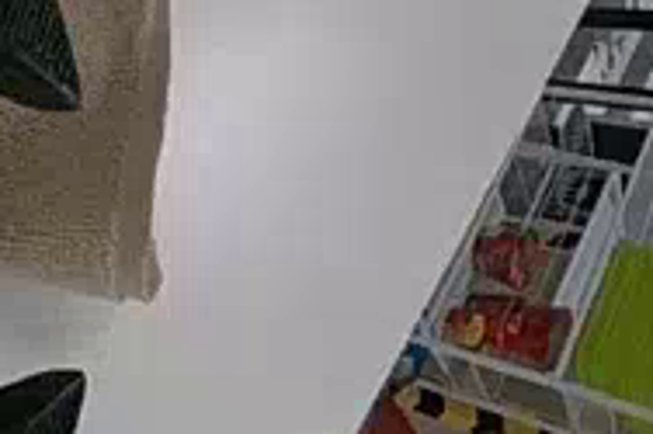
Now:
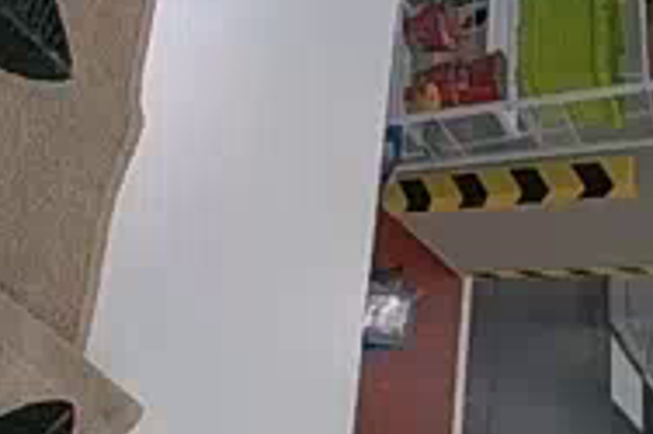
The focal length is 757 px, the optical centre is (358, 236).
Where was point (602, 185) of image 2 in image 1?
out of view
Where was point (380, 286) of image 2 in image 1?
out of view
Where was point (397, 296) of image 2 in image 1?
out of view
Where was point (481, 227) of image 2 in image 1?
out of view
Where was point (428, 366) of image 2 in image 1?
out of view
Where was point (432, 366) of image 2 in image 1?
out of view
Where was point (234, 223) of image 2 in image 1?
out of view
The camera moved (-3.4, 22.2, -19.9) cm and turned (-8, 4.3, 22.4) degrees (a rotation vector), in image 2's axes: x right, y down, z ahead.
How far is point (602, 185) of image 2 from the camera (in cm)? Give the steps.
Same point in image 1: out of view, so can't triangulate
Depth by eye ≈ 220.9 cm
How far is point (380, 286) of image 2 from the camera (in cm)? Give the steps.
Same point in image 1: out of view, so can't triangulate
Depth by eye ≈ 221.8 cm
